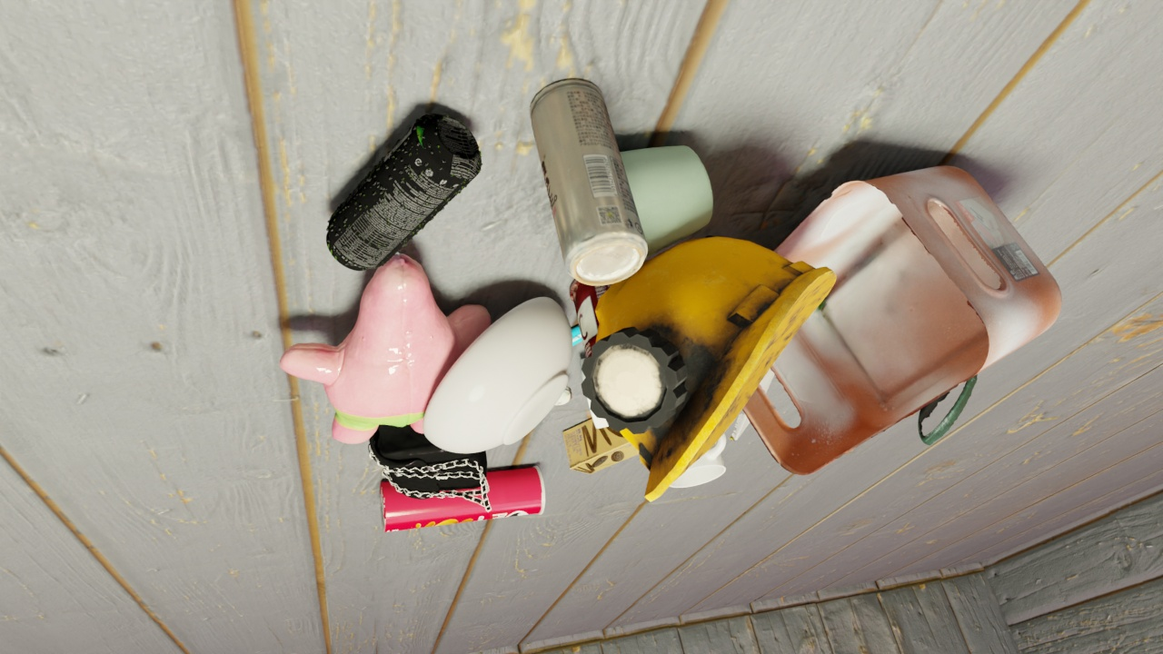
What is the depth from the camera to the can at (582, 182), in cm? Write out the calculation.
Opposite edges: (555, 81), (615, 283)
Actual size across the line of sight ≈ 13.9 cm
Apparent size = √((615 − 555)² + (283 − 81)²) = 211 px
Focal length ≈ 830 px
Distance = focal length × actual size ÷ apparent size = 830 × 13.9 ÷ 211 = 54.7 cm
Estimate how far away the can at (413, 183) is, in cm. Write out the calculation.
Opposite edges: (467, 127), (335, 259)
Actual size across the line of sight ≈ 13.1 cm
Apparent size = √((467 − 335)² + (259 − 127)²) = 187 px
Distance = focal length × actual size ÷ apparent size = 830 × 13.1 ÷ 187 = 58.1 cm
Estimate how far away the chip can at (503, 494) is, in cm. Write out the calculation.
Opposite edges: (382, 506), (543, 489)
Actual size across the line of sight ≈ 22.6 cm
Apparent size = √((543 − 382)² + (506 − 489)²) = 162 px
Distance = focal length × actual size ÷ apparent size = 830 × 22.6 ÷ 162 = 115.8 cm
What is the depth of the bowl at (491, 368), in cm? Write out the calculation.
Opposite edges: (427, 439), (568, 320)
Actual size across the line of sight ≈ 17.4 cm
Apparent size = √((568 − 427)² + (439 − 320)²) = 185 px
Distance = focal length × actual size ÷ apparent size = 830 × 17.4 ÷ 185 = 78.1 cm
